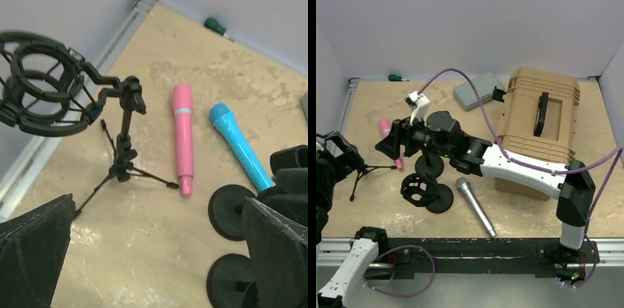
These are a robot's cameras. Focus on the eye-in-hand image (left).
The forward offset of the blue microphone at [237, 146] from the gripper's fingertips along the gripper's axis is 31.2 centimetres.
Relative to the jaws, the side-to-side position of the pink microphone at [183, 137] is 2.8 centimetres right.
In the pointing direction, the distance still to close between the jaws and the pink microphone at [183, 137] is 30.9 centimetres.
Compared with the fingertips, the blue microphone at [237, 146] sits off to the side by 14.1 centimetres right.
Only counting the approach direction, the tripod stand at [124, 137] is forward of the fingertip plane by 18.2 centimetres.
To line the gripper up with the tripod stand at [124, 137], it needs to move 5.7 centimetres left.
